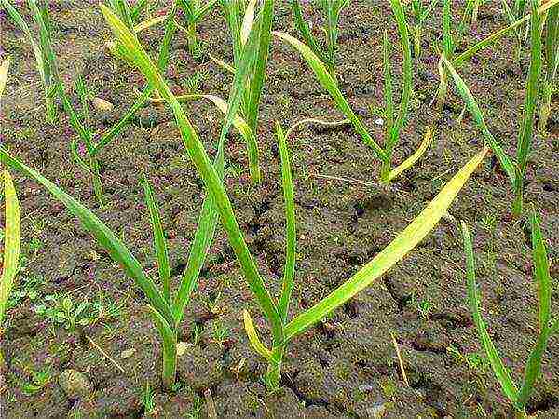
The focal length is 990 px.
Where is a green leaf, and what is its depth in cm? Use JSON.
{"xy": [200, 167], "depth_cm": 56.4}
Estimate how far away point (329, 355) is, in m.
0.71
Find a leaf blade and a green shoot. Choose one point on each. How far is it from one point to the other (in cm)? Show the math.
Leaf blade: at (388, 252), depth ~ 59.7 cm
Green shoot: at (543, 320), depth ~ 57.5 cm
Difference in the image plane ~ 9.6 cm
Depth difference = 59.7 - 57.5 = 2.2 cm
Straight-line distance = sqrt(difference in the image plane**2 + depth difference**2) = sqrt(9.6**2 + 2.2**2) = 9.8 cm
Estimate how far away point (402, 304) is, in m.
0.75
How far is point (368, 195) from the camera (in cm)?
84.8
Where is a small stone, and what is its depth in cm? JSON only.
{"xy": [74, 384], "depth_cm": 68.6}
